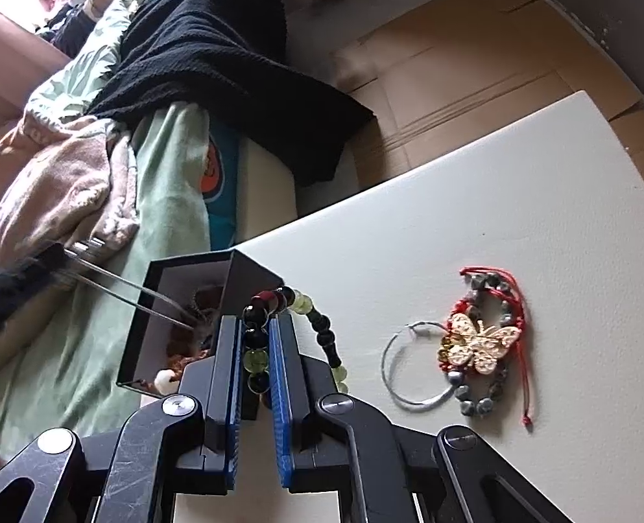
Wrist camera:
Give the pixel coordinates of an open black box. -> 181,299
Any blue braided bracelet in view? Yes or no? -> No.
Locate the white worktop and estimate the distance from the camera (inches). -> 538,234, 8.4 inches
